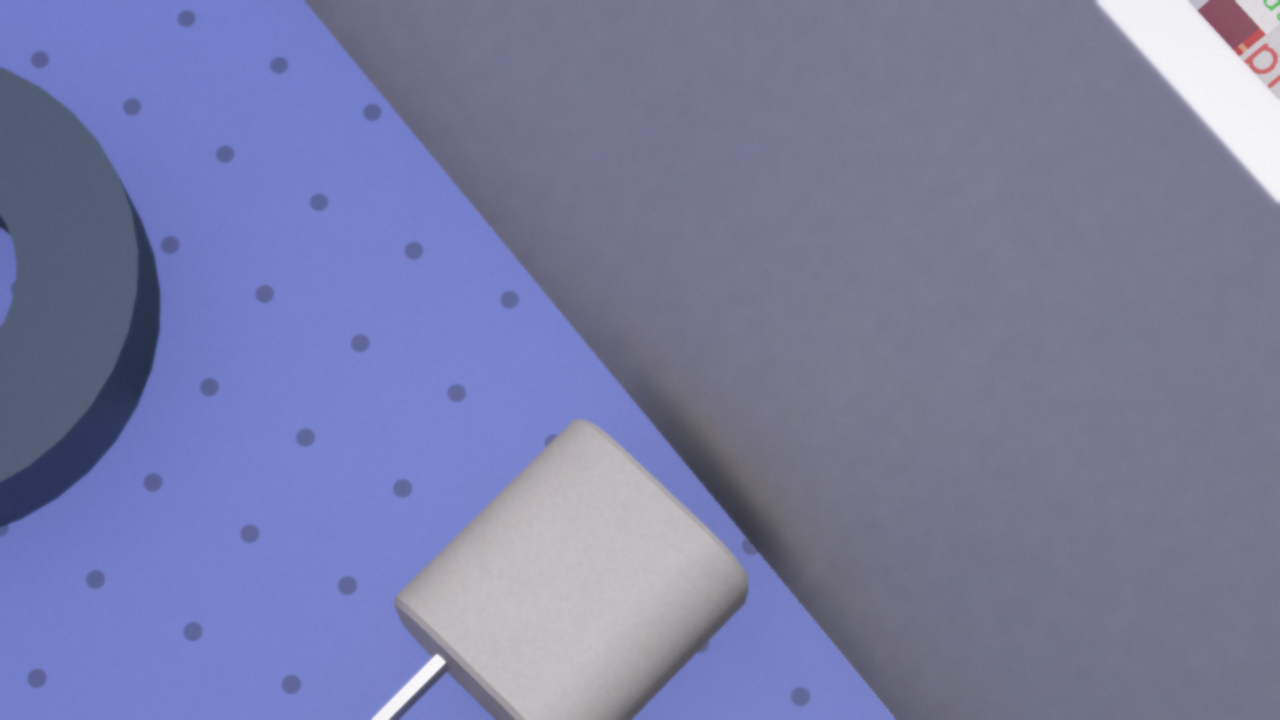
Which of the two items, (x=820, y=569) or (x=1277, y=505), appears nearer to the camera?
(x=1277, y=505)

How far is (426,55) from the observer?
353mm

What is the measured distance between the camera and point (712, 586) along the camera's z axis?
356 millimetres

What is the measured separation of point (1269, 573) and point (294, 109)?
220mm

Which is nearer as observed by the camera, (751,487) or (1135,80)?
(1135,80)

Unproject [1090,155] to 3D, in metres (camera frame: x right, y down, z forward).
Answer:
(0.030, -0.013, 0.184)

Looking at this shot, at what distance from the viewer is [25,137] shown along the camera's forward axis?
378 mm

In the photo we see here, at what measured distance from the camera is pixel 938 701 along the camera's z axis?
344 mm

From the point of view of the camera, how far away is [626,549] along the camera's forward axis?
35.5cm

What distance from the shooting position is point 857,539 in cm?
32.3

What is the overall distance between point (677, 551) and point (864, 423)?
0.08 meters

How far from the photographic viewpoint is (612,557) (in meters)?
0.35

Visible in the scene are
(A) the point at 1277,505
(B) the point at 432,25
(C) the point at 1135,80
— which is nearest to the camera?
(C) the point at 1135,80

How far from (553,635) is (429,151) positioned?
80mm

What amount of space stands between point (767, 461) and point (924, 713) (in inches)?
1.70

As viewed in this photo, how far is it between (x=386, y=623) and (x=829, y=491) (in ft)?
0.28

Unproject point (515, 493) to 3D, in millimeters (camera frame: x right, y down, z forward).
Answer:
(-16, 17, 360)

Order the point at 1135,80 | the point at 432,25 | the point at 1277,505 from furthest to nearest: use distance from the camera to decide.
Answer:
the point at 432,25
the point at 1277,505
the point at 1135,80

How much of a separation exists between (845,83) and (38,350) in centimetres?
18.0

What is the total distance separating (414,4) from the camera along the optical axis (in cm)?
33.9

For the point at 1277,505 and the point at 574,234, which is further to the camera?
the point at 574,234

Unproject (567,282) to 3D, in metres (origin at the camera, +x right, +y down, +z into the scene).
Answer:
(-0.010, -0.010, 0.372)

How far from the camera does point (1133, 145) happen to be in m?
0.18
